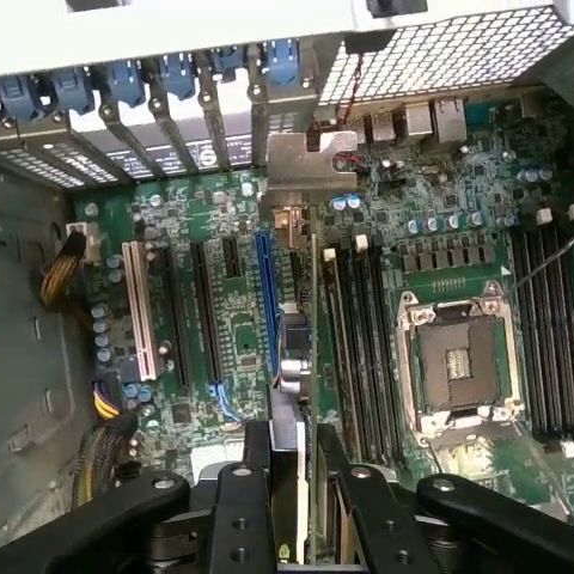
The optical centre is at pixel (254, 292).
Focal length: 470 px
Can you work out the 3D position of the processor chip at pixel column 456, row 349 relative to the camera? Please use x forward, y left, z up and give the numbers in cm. (30.2, -13.0, -3.7)
